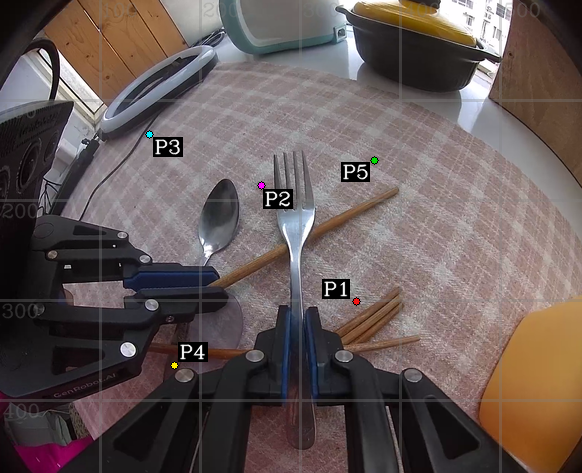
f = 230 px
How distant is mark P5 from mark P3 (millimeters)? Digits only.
281

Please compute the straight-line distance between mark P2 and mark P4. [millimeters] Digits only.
149

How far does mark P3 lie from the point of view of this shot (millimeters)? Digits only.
242

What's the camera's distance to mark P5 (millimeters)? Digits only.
154

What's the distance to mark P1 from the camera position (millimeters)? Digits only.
123

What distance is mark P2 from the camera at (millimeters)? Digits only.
165

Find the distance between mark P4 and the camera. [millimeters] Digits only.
128

